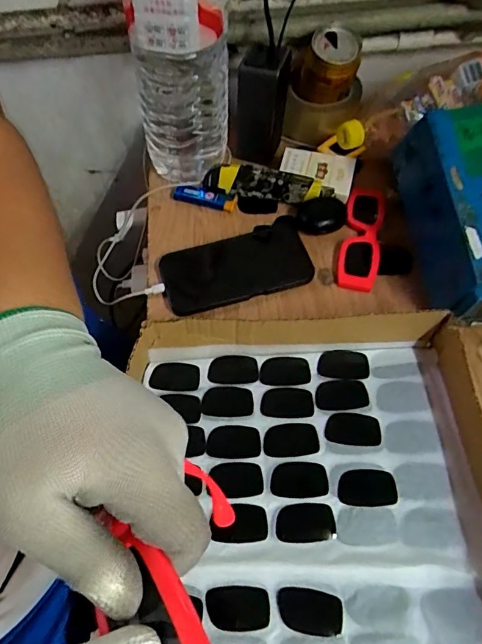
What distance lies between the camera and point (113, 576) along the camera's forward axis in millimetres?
170

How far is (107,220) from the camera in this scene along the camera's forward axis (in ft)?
2.73

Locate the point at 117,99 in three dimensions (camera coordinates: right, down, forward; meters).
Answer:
(-0.186, -0.323, 0.666)

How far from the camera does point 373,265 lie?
54.5cm

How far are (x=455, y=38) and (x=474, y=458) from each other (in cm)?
53.6

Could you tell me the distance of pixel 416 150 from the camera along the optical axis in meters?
0.52

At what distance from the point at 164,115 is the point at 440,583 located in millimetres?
524

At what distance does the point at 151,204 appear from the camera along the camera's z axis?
23.10 inches

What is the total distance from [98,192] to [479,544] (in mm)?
724

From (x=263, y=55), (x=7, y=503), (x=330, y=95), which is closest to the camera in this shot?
(x=7, y=503)

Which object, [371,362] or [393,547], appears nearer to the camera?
[393,547]

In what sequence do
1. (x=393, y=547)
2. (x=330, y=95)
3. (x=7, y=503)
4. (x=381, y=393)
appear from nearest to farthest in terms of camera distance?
(x=7, y=503) → (x=393, y=547) → (x=381, y=393) → (x=330, y=95)

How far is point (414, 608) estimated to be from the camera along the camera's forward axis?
1.219 ft

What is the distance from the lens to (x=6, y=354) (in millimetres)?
199

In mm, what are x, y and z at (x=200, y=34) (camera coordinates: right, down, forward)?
(-42, -271, 443)

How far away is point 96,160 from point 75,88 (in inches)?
4.79

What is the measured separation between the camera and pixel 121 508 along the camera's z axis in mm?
172

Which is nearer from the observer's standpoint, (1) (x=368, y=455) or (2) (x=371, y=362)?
(1) (x=368, y=455)

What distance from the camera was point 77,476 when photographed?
16.9 centimetres

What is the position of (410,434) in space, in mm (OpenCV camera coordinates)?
(152, 104, 443)

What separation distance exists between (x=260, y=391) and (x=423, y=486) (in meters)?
0.16

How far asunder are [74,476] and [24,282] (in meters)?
0.13

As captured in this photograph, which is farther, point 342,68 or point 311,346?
point 342,68
